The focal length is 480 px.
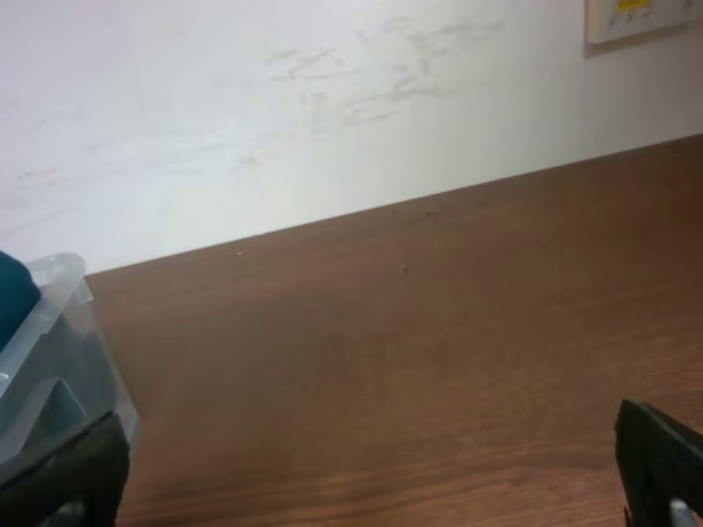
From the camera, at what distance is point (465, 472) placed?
0.886 feet

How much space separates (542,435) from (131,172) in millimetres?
539

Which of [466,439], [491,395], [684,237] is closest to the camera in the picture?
[466,439]

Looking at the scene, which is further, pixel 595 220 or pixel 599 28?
pixel 599 28

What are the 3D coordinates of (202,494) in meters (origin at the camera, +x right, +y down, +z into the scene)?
(-0.093, 0.144, 0.295)

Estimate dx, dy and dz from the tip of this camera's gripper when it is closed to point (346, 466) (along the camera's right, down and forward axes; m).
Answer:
(-0.003, 0.090, 0.196)

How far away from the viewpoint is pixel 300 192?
61.5 centimetres

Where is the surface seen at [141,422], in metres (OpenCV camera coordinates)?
(-0.162, 0.123, 0.366)

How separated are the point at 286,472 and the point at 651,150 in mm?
586

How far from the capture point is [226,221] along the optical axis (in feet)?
2.06

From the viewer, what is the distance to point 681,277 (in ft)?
1.23

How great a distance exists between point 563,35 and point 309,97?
298mm

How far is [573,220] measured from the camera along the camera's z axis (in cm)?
48.8

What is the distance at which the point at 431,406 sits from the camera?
12.50 inches

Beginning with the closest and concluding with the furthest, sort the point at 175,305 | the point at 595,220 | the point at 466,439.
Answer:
the point at 466,439
the point at 595,220
the point at 175,305

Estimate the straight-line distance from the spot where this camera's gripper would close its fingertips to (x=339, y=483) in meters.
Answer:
0.21

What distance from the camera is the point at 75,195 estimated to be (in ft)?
1.96

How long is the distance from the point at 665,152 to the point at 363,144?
1.218 feet

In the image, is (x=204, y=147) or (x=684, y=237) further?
(x=204, y=147)

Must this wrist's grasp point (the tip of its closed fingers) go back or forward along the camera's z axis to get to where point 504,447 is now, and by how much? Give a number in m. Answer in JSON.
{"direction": "forward", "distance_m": 0.184}

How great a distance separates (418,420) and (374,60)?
40.7 centimetres

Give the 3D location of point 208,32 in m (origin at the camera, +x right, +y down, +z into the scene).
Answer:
(-0.157, -0.253, 0.518)

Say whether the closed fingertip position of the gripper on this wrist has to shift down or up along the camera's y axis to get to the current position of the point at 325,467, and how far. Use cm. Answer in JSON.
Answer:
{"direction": "down", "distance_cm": 9.1}

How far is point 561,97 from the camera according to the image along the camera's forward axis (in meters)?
0.57

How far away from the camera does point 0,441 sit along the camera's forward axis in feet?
0.68

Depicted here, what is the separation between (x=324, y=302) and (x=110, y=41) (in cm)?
37.3
